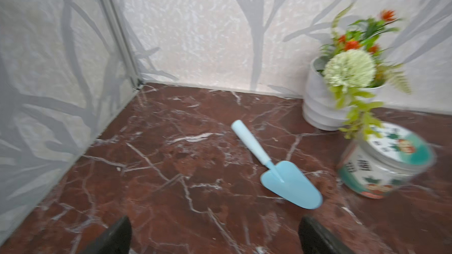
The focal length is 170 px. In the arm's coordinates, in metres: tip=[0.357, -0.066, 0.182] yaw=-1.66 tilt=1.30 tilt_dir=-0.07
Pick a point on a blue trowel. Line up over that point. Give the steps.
Blue trowel: at (284, 179)
Spot straight below the gripper: below the image
Error right in the image ≈ 0.120 m
Error up in the image ≈ 0.131 m
Image right, in the arm's axes = (cos(yaw), sin(yaw)) = (cos(-1.66), sin(-1.66)) = (-0.089, -0.996)
Image up, in the arm's axes = (-sin(yaw), cos(yaw)) = (0.996, -0.089)
Move = error right × image right + error up × image up = 0.120 × (-0.089, -0.996) + 0.131 × (0.996, -0.089) = (0.120, -0.131) m
Goal = tip + move = (0.357, -0.066) + (0.120, -0.131) = (0.477, -0.197) m
Length of the move = √(0.120² + (-0.131)²) = 0.178 m
Lined up before the move (within 0.02 m)? 0.178 ≥ 0.02, so no
